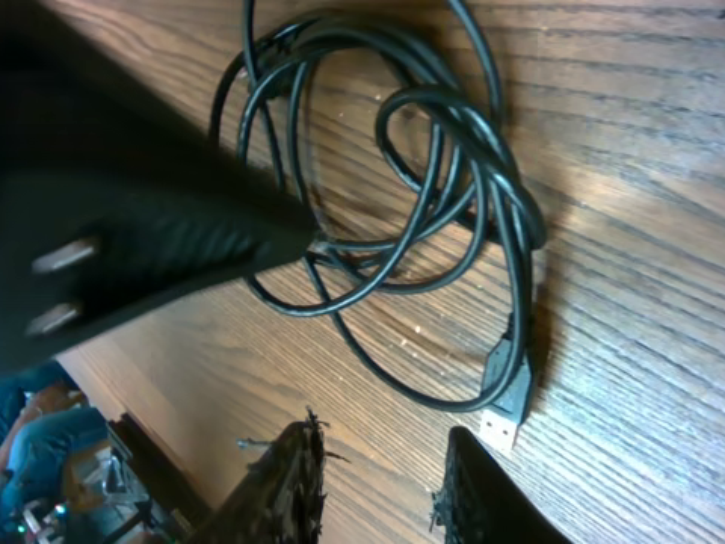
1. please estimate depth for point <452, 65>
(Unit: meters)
roughly 0.148 m
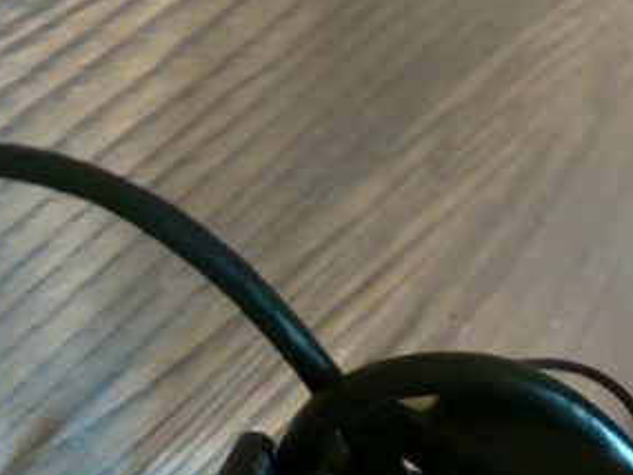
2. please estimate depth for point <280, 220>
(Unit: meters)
roughly 0.207 m
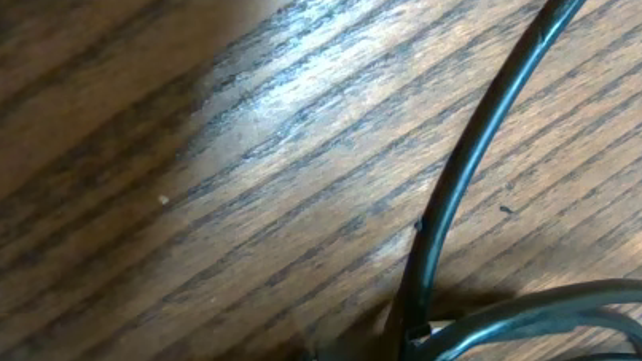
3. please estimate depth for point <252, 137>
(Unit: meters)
roughly 0.078 m
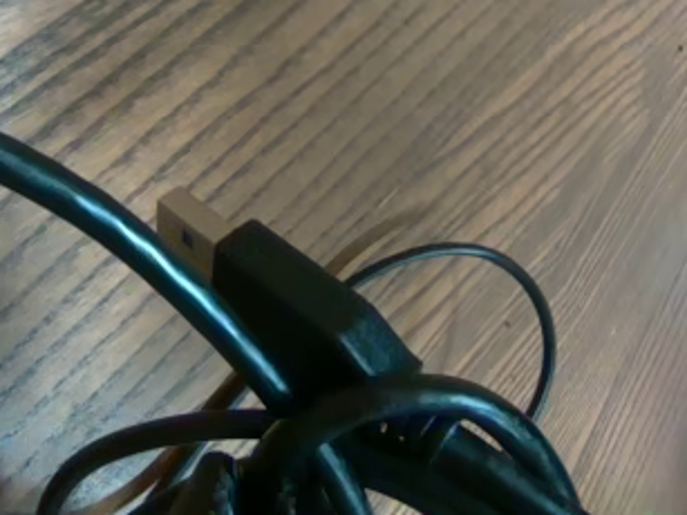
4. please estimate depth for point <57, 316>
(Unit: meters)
roughly 0.146 m
